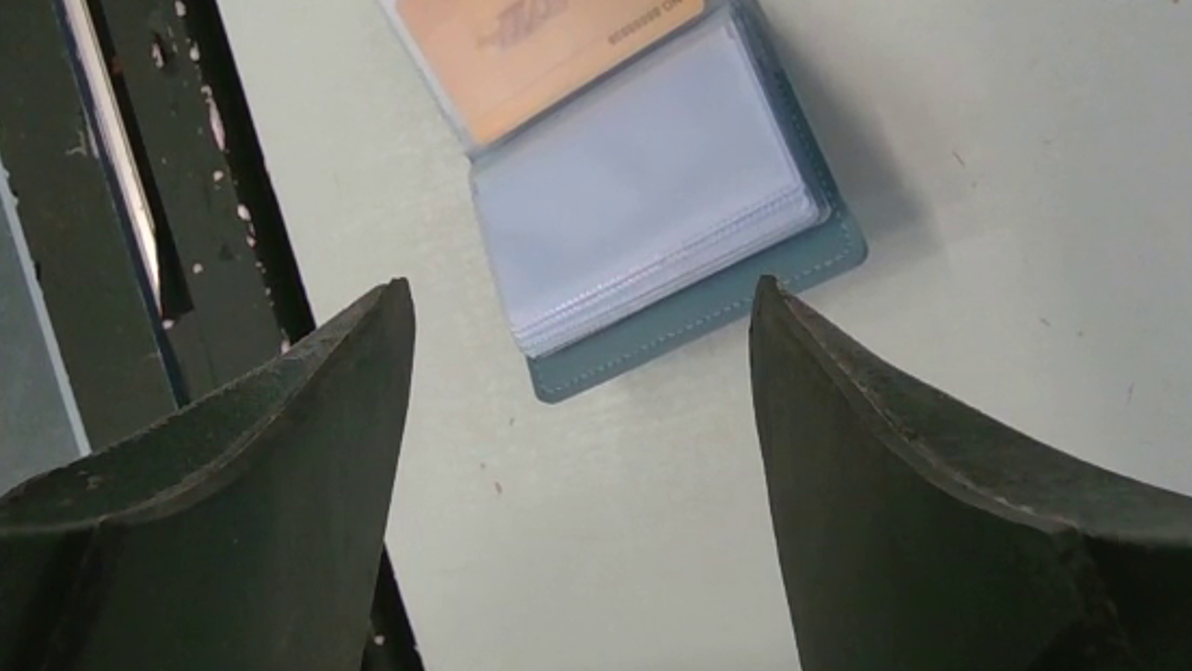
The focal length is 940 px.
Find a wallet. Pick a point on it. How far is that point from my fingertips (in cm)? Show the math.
Where the fingertips would meet: at (577, 305), depth ≈ 14.9 cm
Wallet: at (576, 16), depth ≈ 27.6 cm
Ahead = object depth - fingertip depth = 27.6 - 14.9 = 12.7 cm
Right of the fingertips ≈ -0.2 cm
Down from the fingertips ≈ -7.1 cm
Straight-line distance = √(ahead² + right² + down²) = √(12.7² + (-0.2)² + (-7.1)²) = 14.6 cm
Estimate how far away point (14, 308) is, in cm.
40.3
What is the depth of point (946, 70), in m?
0.25
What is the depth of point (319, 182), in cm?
33.6
